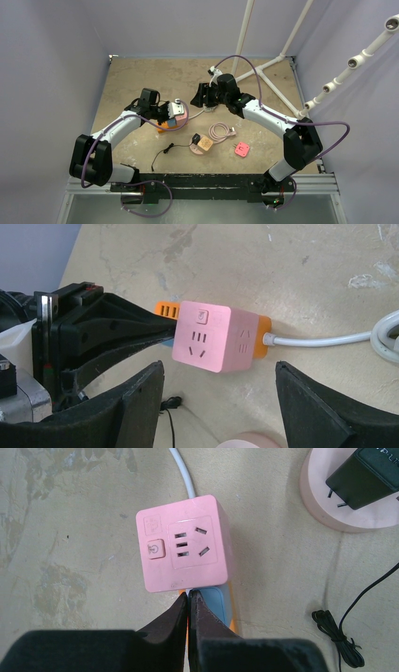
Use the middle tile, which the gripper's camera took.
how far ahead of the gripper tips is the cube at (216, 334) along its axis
Around 7.4 centimeters
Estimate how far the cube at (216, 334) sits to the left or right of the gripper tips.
0.4 centimeters left
